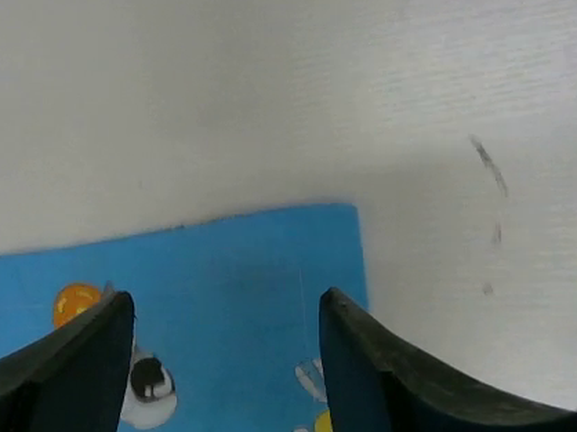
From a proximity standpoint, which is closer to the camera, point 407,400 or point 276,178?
point 407,400

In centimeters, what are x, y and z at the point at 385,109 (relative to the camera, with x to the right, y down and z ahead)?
(4.0, -4.4, 23.2)

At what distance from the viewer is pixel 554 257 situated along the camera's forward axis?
8.90 inches

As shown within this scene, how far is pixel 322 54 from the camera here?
0.234 metres

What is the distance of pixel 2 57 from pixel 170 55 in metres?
0.093

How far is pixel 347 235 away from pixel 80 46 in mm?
155

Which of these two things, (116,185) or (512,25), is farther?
(116,185)

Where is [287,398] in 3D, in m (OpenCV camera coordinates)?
(-0.001, 0.086, 0.257)

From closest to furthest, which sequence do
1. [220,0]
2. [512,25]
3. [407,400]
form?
[407,400], [512,25], [220,0]

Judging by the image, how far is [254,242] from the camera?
0.821 feet

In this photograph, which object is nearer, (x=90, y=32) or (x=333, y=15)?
(x=333, y=15)

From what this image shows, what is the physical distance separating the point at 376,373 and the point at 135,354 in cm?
20.9

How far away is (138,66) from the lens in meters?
0.251

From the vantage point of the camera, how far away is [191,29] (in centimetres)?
24.4

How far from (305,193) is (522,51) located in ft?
0.333

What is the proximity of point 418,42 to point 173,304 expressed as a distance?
0.161 m

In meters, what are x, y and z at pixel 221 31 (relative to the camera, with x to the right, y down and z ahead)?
(-0.030, -0.082, 0.241)

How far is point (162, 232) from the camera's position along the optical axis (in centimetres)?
25.9

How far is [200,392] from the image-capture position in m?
0.266

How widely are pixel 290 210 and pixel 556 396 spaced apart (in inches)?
5.35

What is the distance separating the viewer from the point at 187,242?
0.843ft

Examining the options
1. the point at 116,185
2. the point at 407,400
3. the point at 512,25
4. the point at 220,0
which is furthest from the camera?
the point at 116,185

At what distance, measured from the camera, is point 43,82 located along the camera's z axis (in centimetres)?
26.3
